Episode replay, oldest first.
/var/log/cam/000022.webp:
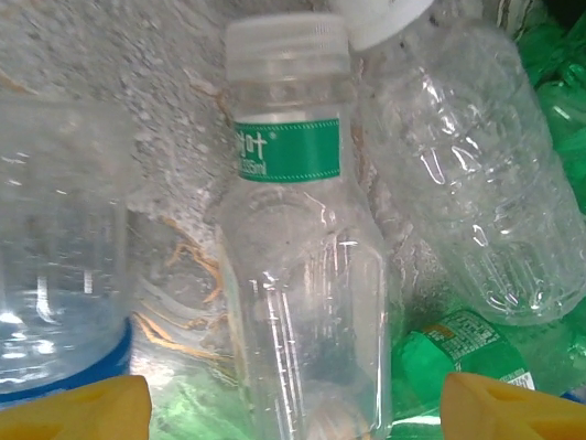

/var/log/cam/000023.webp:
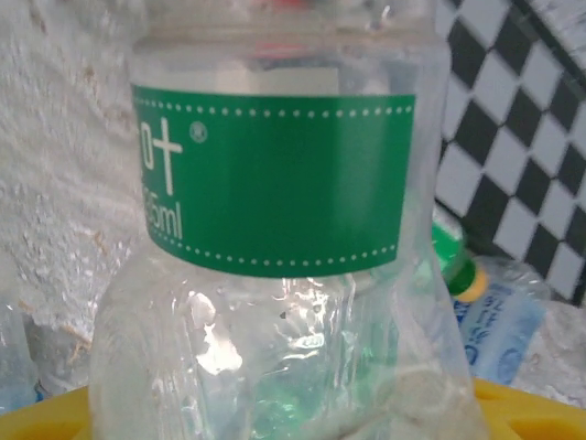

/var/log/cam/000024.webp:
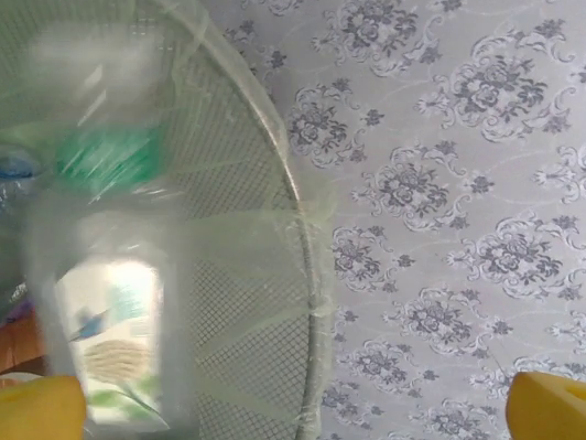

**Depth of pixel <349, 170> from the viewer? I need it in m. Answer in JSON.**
{"result_m": 0.339}

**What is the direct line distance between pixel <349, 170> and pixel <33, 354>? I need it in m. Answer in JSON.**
{"result_m": 0.250}

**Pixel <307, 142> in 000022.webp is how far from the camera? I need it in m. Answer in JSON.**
{"result_m": 0.135}

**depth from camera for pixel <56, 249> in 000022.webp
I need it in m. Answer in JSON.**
{"result_m": 0.162}

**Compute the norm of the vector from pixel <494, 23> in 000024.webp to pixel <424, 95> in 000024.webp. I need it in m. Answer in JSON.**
{"result_m": 0.056}

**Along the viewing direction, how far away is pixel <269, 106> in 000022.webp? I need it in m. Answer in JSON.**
{"result_m": 0.130}

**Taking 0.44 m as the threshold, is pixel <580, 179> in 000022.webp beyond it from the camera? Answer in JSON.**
{"result": false}

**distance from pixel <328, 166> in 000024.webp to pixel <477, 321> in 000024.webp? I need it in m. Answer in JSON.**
{"result_m": 0.169}

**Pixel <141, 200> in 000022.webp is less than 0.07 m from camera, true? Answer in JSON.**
{"result": false}

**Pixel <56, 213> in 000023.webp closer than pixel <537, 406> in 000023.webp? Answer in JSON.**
{"result": false}

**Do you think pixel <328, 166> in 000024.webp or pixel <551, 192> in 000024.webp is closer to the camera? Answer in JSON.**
{"result": "pixel <551, 192> in 000024.webp"}

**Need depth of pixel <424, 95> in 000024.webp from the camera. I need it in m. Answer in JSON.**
{"result_m": 0.288}

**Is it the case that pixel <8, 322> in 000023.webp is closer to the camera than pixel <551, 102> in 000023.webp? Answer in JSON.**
{"result": true}

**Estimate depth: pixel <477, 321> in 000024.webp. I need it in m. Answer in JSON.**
{"result_m": 0.336}

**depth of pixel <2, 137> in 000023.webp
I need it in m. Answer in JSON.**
{"result_m": 0.218}

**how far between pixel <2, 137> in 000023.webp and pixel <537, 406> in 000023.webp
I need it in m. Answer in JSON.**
{"result_m": 0.250}

